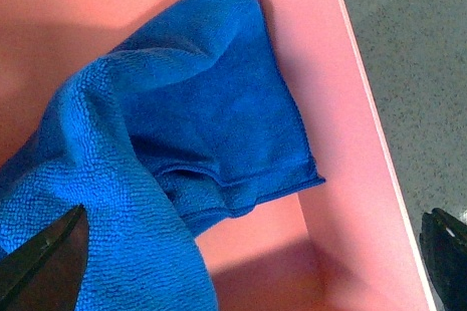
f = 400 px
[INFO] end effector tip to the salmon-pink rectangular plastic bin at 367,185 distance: 167mm
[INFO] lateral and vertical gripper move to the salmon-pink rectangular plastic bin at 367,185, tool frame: right by 84mm, then down by 82mm
